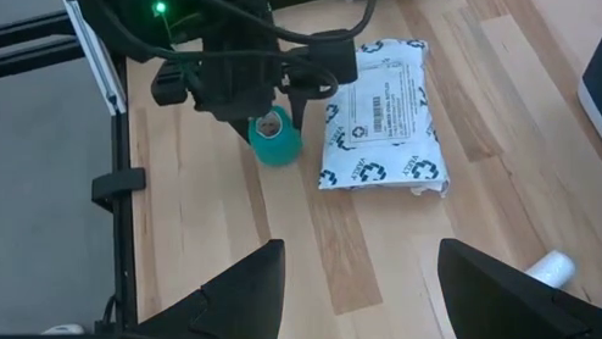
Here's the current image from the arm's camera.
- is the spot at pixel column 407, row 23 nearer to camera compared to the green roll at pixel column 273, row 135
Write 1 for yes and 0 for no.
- 0
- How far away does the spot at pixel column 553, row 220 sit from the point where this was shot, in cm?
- Depth: 37.1 centimetres.
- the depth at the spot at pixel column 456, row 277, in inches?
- 3.6 inches from the camera.
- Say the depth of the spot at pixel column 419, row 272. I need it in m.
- Around 0.367 metres.
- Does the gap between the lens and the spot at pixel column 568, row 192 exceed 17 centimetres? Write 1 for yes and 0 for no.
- 1
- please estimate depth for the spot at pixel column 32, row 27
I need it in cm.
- Roughly 55.8 centimetres.
